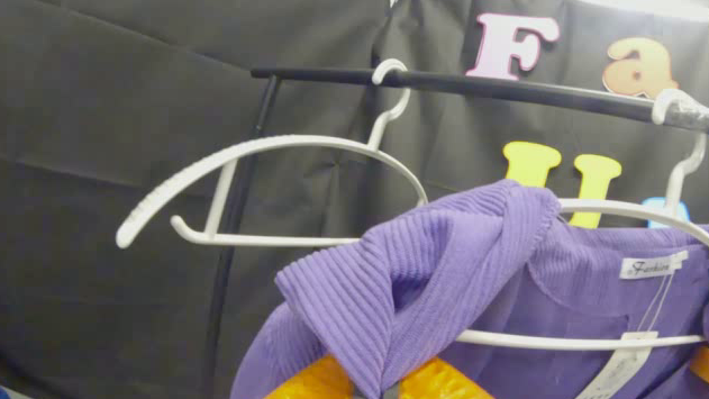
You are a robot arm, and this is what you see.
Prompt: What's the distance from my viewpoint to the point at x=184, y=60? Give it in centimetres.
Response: 78.2 cm

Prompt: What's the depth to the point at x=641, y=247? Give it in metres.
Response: 0.183 m

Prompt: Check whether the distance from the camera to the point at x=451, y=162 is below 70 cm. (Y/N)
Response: N

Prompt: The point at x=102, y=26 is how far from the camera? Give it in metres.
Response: 0.602 m

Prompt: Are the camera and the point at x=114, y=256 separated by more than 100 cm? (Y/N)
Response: N

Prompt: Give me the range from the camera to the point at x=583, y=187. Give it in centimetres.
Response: 82.0 cm

